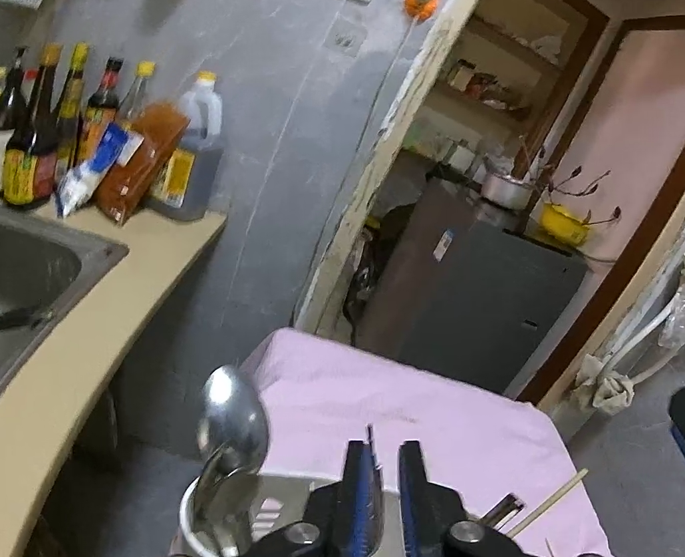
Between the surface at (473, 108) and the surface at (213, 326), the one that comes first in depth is the surface at (213, 326).
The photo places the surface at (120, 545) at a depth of 0.75 m.
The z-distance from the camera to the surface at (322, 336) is 1.90 m.
